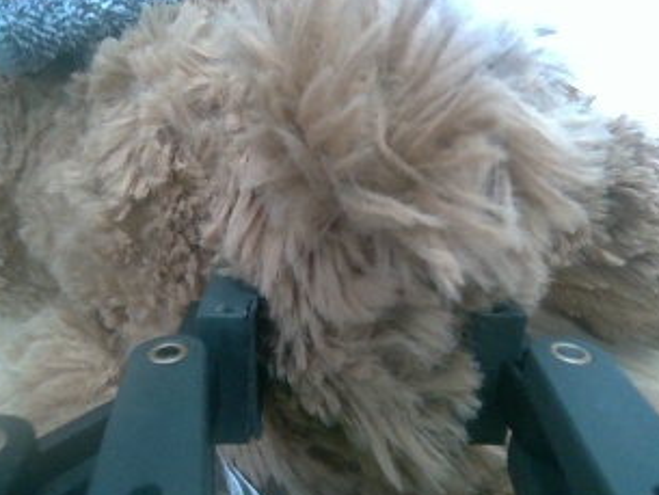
**Give me the direct distance from the spot at pixel (100, 355) to the spot at pixel (498, 115).
[A] 9.7 centimetres
[B] 18.4 centimetres**
A

**Give me the direct distance from the spot at pixel (439, 83) to the spot at pixel (649, 35).
[A] 39.1 centimetres
[B] 64.2 centimetres
[C] 173.5 centimetres
[D] 105.6 centimetres**
A

**Give me the direct distance from the spot at pixel (387, 115) to the spot at pixel (238, 111).
[A] 5.8 centimetres
[B] 1.3 centimetres
[C] 0.6 centimetres
[D] 2.8 centimetres**
D

**From the camera, how far is the spot at pixel (439, 83)?
[A] 7.7 centimetres
[B] 3.8 centimetres**
A

**Give me the depth of the spot at pixel (547, 74).
[A] 34.9 centimetres
[B] 8.5 centimetres
[C] 13.6 centimetres
[D] 21.8 centimetres**
B

**Is the spot at pixel (649, 35) nearer to the camera than the spot at pixel (238, 111), or the other way round?
[A] the spot at pixel (649, 35)
[B] the spot at pixel (238, 111)**
B

**Depth check: is the spot at pixel (387, 115) in front of the spot at pixel (100, 355) from the camera's point of view?
[A] No
[B] Yes**
B

